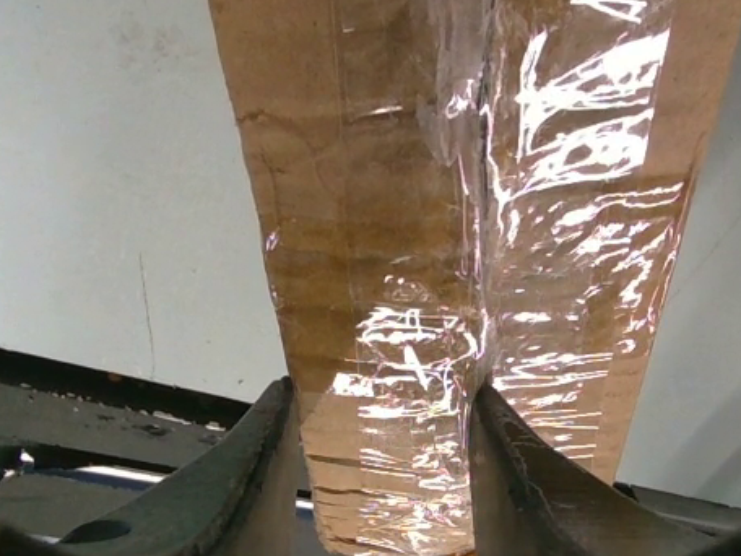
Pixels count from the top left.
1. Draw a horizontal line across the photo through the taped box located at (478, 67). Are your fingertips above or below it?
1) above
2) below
2
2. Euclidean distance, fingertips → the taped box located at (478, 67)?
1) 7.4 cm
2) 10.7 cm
1
